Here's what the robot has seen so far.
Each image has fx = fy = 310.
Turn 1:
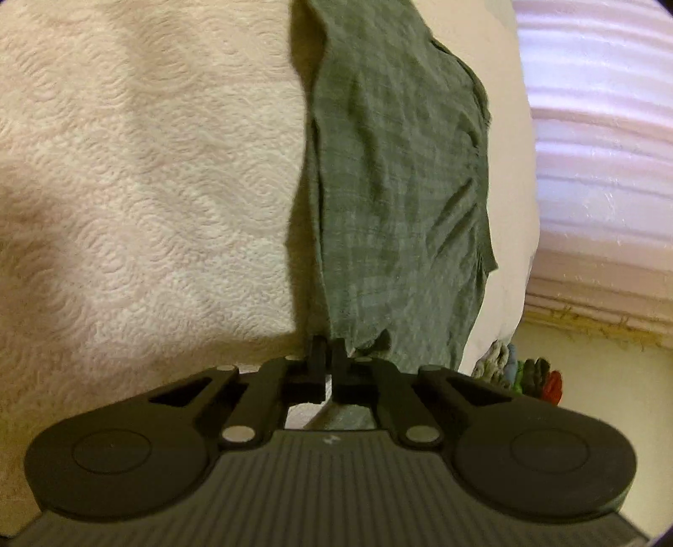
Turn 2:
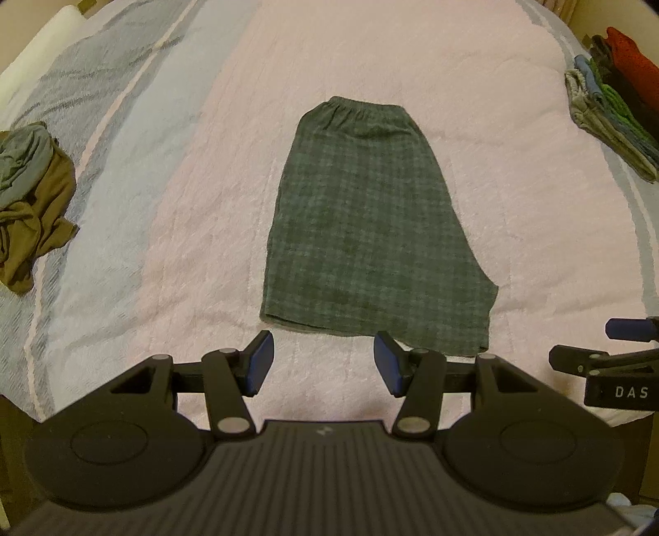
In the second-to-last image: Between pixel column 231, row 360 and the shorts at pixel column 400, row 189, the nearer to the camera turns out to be pixel column 231, row 360.
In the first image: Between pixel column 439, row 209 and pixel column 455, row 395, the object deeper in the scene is pixel column 439, row 209.
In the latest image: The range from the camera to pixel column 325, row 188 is 16 inches.
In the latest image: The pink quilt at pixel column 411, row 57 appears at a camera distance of 20 inches.
